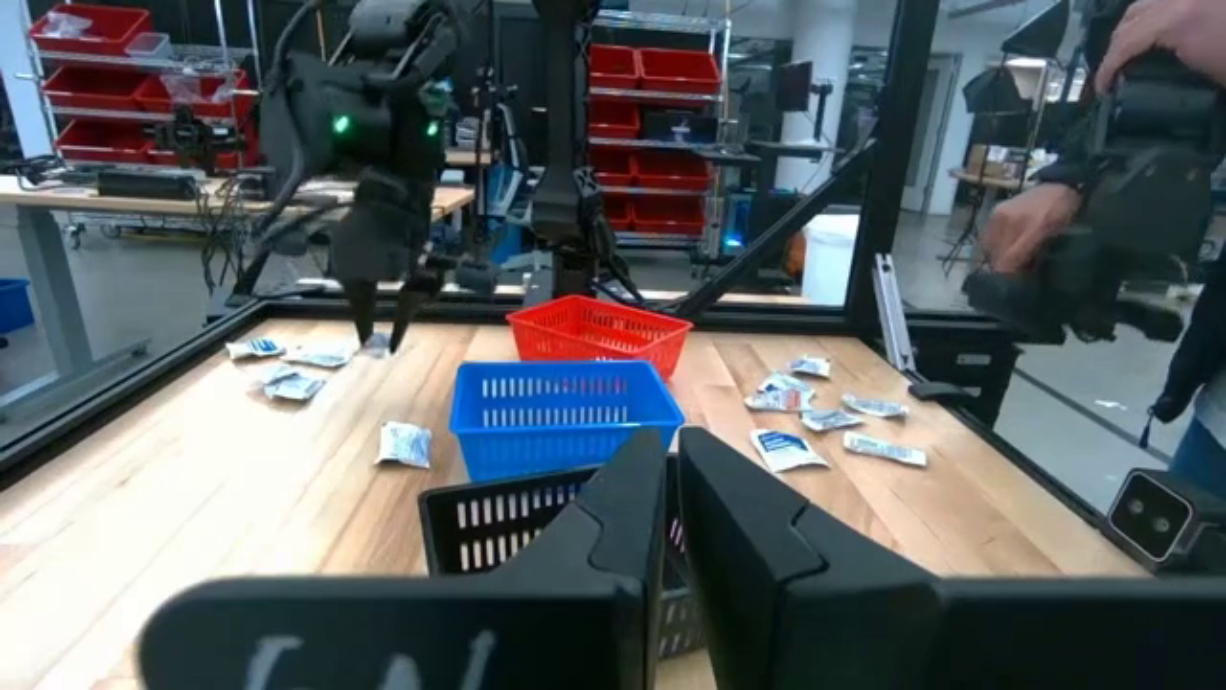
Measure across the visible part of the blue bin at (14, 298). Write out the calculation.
True size ≈ 17.5 cm
Opposite edges: (17, 278), (17, 328)
Apparent size = 328 - 278 = 50 px
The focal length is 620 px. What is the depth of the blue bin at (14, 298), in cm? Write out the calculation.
Depth = focal length × true size / apparent size = 620 × 17.5 / 50 = 217.0 cm
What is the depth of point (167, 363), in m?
0.588
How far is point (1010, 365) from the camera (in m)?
0.717
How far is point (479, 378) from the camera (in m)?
0.483
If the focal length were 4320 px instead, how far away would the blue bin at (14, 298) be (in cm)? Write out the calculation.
Depth = focal length × true size / apparent size = 4320 × 17.5 / 50 = 1512.0 cm
